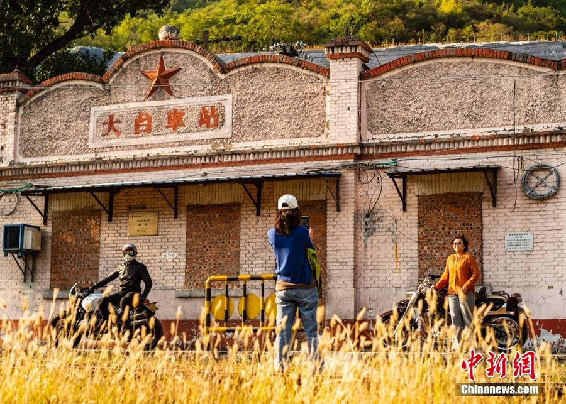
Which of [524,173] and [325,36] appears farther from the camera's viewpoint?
[325,36]

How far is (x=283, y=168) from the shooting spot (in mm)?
18719

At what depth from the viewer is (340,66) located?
18641 millimetres

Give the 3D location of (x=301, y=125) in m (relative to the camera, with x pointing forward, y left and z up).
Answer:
(18.78, -0.38, 1.55)

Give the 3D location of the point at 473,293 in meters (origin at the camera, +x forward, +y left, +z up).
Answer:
(14.12, -2.91, -1.40)

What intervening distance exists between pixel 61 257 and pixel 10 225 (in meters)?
1.31

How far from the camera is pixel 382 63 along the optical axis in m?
28.4

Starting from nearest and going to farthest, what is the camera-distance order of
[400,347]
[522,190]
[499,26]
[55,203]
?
1. [400,347]
2. [522,190]
3. [55,203]
4. [499,26]

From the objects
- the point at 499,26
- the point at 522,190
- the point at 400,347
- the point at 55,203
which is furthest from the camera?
the point at 499,26

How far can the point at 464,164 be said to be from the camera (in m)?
17.5

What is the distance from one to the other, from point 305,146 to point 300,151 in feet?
0.52

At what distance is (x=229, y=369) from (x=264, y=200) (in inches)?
404

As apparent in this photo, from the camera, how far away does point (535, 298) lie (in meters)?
16.7

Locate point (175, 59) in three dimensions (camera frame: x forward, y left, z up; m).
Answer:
(20.09, 2.34, 3.11)

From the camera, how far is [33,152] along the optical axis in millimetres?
20906

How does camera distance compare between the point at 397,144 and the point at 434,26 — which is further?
the point at 434,26

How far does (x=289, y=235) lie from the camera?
10.0 meters

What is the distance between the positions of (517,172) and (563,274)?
205 cm

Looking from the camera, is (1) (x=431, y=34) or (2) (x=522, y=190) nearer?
(2) (x=522, y=190)

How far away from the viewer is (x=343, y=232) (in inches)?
713

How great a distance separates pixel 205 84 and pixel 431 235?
5.90m

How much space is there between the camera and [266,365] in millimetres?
8305

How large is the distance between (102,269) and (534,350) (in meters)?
9.17
